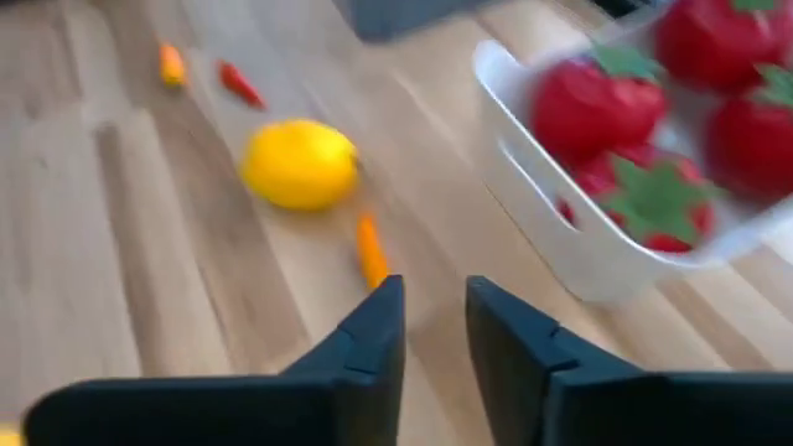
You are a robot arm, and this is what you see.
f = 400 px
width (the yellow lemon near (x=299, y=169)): 0.064 meters
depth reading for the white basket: 0.176 meters
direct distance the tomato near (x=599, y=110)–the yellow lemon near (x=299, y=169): 0.161 meters
